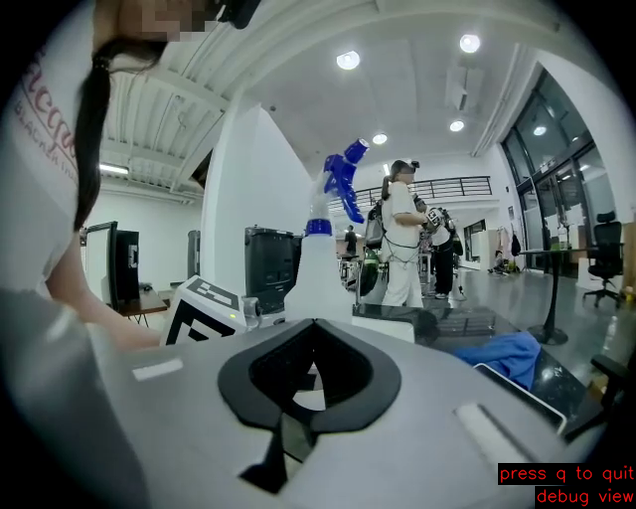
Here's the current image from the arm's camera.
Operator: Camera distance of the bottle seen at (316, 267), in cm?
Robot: 16 centimeters, roughly.
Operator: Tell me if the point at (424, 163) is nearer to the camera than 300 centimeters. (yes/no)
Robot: No
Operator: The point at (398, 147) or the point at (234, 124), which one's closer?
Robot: It looks like the point at (234, 124) is nearer.
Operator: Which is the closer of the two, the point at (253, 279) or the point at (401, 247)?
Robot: Should be the point at (401, 247).
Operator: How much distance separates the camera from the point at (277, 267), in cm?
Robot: The camera is 150 centimeters from the point at (277, 267).
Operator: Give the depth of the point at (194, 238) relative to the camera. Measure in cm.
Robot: Close to 152 centimeters.
